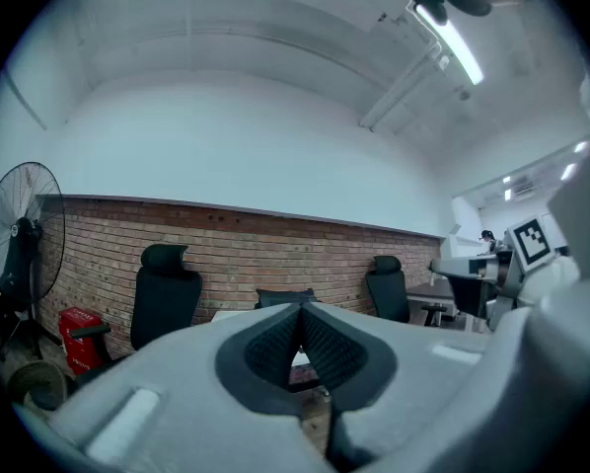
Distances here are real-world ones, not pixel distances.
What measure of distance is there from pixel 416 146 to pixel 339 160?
230.0cm

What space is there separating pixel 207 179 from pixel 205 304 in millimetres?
812

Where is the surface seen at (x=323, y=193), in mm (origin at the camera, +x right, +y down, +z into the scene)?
(218, -339, 1117)

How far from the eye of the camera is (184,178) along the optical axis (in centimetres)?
80.6

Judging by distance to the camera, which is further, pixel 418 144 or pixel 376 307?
pixel 418 144

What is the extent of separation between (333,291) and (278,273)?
1.593ft

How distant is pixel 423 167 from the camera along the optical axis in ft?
6.467

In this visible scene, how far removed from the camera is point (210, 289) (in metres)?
0.877

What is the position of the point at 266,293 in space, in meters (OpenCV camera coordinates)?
(-0.138, 0.279, 0.696)

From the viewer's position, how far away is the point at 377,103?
1.189 meters

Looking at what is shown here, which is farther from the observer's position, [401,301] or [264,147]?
[401,301]

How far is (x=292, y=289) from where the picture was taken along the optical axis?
1.050 meters

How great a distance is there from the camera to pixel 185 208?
0.905 m

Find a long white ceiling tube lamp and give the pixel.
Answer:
(459,50)

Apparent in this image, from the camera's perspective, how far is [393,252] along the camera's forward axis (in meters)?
1.464

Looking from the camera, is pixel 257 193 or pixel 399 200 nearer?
pixel 257 193

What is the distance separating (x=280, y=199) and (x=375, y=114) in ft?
5.441

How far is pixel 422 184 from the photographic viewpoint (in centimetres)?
180.2
